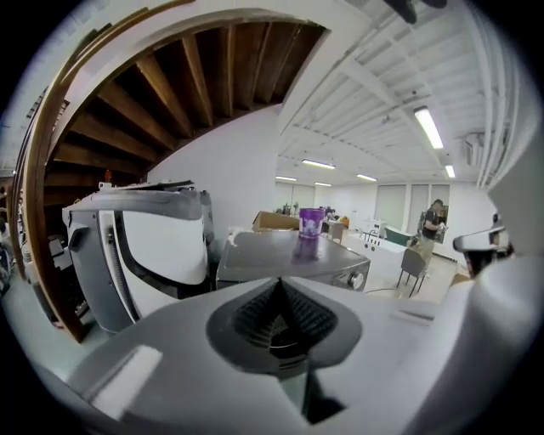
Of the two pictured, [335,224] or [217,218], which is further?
[335,224]

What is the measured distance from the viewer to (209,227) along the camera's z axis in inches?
48.88

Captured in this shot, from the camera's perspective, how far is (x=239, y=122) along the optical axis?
1.433m

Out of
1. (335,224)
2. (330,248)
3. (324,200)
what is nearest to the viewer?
(330,248)

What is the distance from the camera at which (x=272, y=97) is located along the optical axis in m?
1.411

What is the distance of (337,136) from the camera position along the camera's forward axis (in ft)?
7.978

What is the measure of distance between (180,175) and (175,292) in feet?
4.899

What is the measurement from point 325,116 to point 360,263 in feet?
8.118

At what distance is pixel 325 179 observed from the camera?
21.000ft

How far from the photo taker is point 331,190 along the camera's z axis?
23.709 feet

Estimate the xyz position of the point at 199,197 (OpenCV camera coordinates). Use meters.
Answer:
(-0.411, -0.101, 0.631)

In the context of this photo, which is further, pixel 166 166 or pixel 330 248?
pixel 166 166

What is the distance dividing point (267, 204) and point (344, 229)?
19.894ft

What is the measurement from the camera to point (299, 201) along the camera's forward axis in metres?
7.066

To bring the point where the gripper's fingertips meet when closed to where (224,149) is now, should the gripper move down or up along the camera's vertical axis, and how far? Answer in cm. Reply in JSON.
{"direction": "up", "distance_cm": 90.0}

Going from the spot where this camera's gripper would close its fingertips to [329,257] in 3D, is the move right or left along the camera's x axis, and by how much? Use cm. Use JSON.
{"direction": "right", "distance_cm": 21.2}

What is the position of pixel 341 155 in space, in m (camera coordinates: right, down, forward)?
(1.992, -1.845, 3.390)

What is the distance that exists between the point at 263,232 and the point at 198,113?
4.593 ft

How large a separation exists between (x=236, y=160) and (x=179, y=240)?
54.97 inches

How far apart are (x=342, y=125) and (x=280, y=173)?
443.0 centimetres

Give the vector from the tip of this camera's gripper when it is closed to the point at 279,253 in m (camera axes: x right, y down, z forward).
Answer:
(0.009, 0.099, 0.394)

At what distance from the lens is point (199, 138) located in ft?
4.364

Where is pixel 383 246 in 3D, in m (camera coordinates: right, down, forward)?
(2.326, 0.661, 2.215)

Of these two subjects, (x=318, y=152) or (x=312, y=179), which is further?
(x=312, y=179)

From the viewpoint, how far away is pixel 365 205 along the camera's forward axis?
5760 millimetres

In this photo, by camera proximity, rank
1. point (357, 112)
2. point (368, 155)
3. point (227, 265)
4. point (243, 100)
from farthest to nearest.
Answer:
point (368, 155) → point (357, 112) → point (243, 100) → point (227, 265)

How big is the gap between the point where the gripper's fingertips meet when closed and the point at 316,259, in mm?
402
